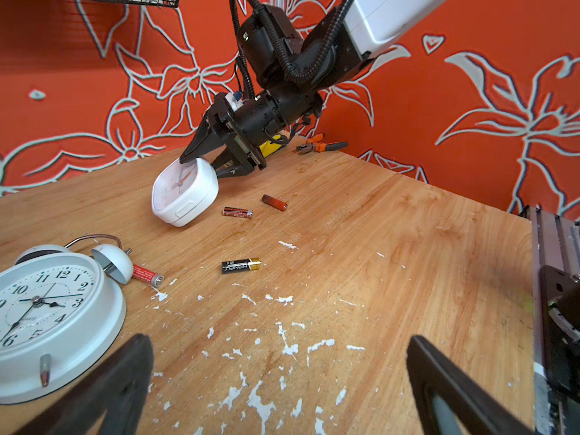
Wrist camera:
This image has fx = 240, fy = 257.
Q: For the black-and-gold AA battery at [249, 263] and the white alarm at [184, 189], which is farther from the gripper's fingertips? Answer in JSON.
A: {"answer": "white alarm"}
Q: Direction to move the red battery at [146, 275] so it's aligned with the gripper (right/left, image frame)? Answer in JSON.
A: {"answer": "right"}
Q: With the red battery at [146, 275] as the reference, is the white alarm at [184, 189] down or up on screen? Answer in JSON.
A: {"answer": "up"}
